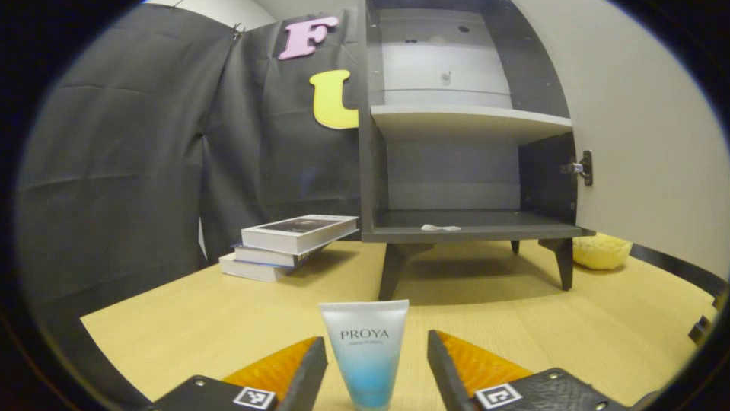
Input: please estimate depth for the tube at (366, 358)
In millimeters, please. Digits only.
Output: 124
Input: Tell me the distance from the camera to the table at (208, 323). In millimeters, please. Digits only.
Output: 299
Input: Compared with pixel (577, 182), is pixel (467, 49) closer to the camera?
Output: nope
